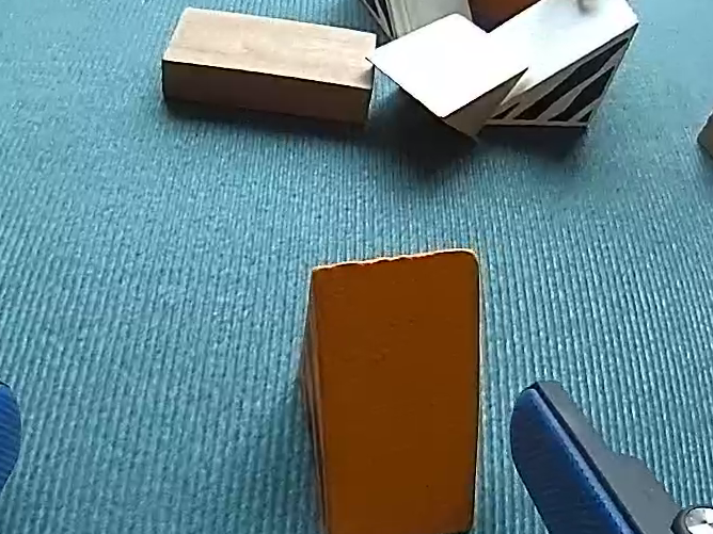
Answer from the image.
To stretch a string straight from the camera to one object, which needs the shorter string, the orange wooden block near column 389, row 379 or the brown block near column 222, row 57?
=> The orange wooden block.
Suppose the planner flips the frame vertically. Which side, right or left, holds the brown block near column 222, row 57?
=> Left.
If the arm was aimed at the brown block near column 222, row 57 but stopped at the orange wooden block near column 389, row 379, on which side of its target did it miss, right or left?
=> Right.
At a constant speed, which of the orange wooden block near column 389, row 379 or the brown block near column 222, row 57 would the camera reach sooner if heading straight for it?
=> The orange wooden block.
